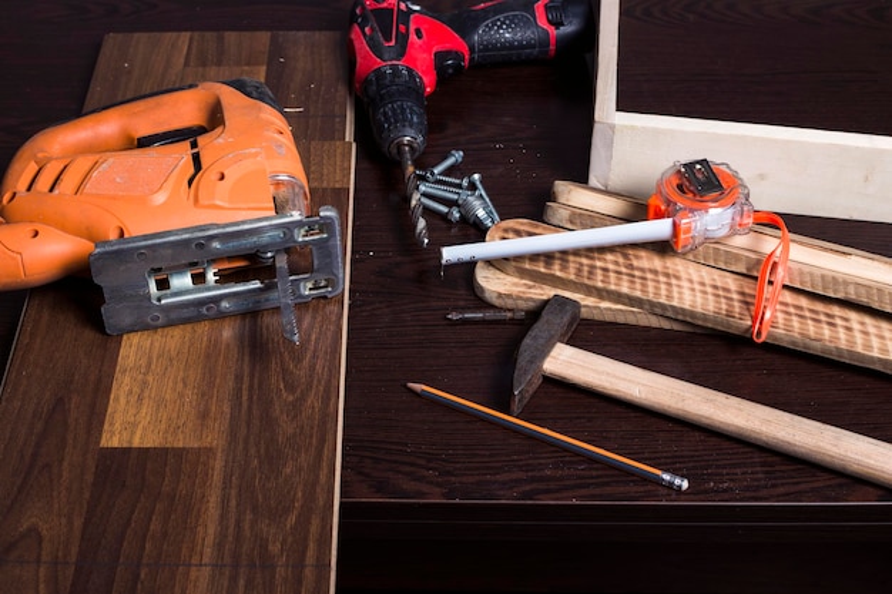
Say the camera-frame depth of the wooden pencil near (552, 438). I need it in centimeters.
105 centimeters
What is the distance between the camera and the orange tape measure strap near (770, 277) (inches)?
43 inches
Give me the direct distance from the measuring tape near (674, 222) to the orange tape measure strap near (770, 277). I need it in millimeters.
71 millimeters
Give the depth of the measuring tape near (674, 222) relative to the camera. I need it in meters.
1.09 meters
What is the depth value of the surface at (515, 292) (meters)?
1.11 meters
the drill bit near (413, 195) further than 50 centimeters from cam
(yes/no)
Yes
